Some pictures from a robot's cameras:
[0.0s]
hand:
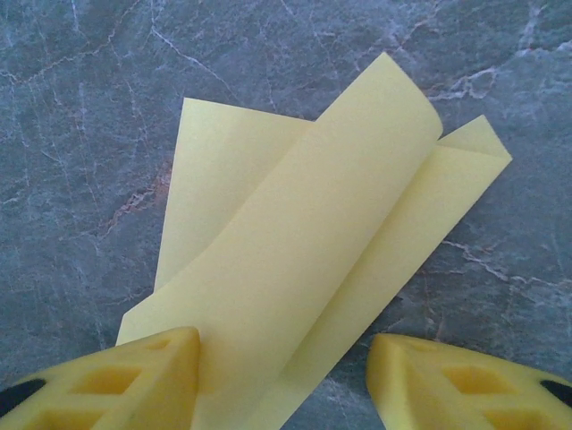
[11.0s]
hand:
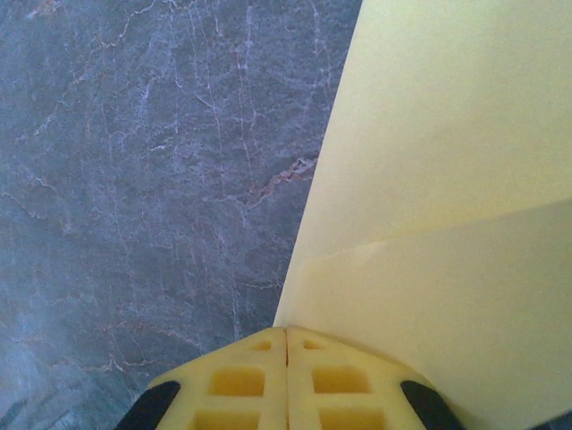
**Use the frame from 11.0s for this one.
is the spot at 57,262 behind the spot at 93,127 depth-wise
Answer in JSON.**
{"result": true}

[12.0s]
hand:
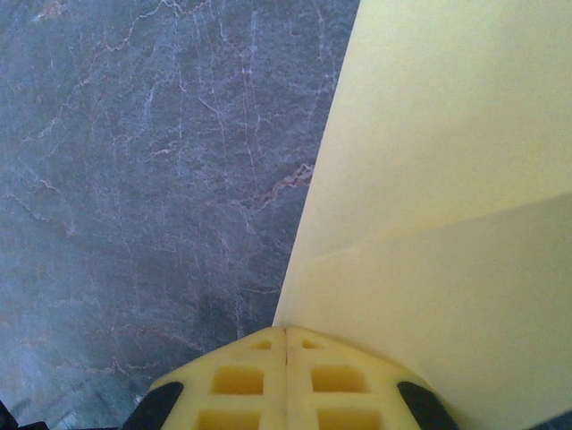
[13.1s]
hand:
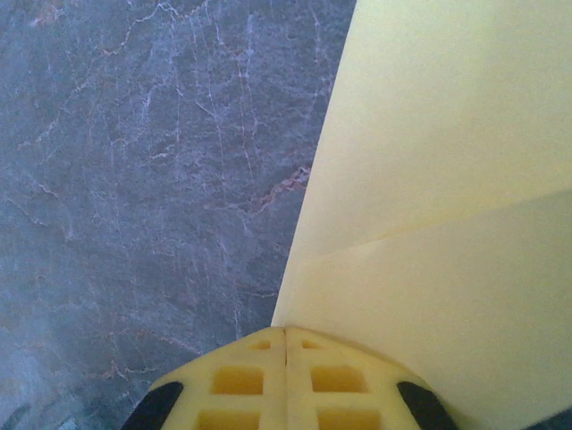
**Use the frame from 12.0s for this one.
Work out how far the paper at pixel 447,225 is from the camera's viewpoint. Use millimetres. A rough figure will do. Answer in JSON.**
{"result_mm": 64}

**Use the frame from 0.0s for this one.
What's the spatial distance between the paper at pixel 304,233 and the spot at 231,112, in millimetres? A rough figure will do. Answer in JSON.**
{"result_mm": 40}

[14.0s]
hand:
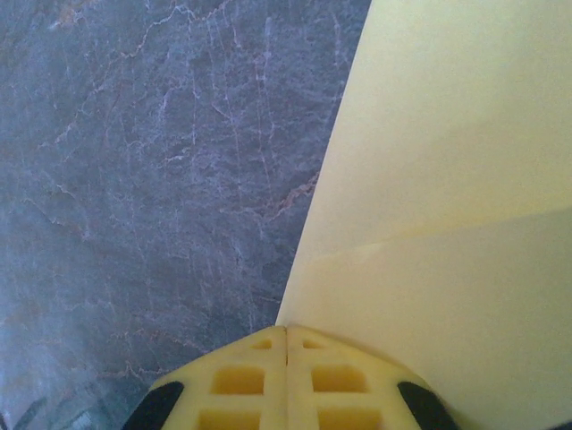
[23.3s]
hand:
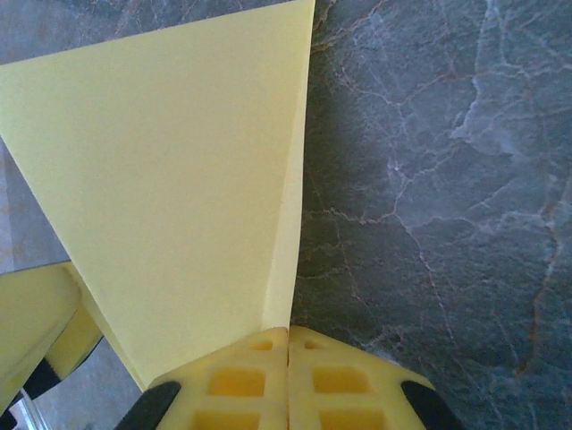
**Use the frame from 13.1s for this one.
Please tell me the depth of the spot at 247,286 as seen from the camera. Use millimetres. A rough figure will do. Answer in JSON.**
{"result_mm": 101}

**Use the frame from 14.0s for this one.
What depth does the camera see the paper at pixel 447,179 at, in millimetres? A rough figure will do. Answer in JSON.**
{"result_mm": 65}

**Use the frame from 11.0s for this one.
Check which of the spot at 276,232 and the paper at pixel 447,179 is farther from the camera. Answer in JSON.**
{"result": "spot at 276,232"}

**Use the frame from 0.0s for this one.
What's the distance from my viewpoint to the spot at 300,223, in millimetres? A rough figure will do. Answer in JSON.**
{"result_mm": 84}

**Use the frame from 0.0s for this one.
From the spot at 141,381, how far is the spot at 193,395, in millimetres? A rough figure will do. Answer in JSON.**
{"result_mm": 29}

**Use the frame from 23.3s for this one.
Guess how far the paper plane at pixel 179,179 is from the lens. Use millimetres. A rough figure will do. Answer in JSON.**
{"result_mm": 119}

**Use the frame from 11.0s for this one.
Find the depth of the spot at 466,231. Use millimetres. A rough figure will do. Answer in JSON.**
{"result_mm": 60}

